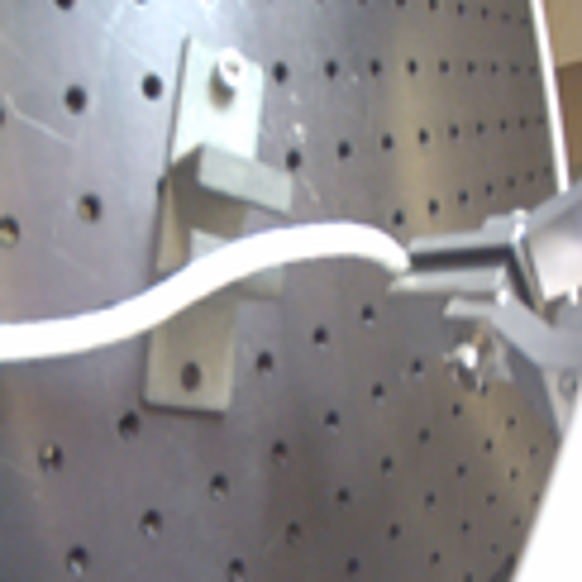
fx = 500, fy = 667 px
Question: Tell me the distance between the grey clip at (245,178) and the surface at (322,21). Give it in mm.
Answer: About 81mm apart.

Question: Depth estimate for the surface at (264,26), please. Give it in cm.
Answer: Looks like 17.2cm.

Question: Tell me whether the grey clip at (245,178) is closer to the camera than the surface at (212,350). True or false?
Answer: True.

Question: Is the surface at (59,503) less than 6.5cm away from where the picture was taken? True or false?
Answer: False.

